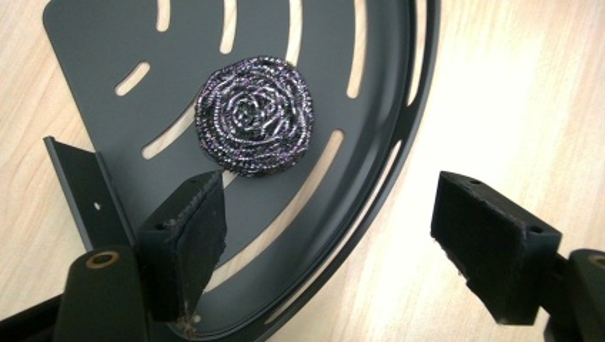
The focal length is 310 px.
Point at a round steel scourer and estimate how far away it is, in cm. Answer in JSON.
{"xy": [253, 103], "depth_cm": 14.0}
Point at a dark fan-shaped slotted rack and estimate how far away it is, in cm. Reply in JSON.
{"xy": [106, 36], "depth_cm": 18.4}
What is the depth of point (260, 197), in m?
0.176
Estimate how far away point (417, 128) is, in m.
0.145
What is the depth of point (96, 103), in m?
0.179
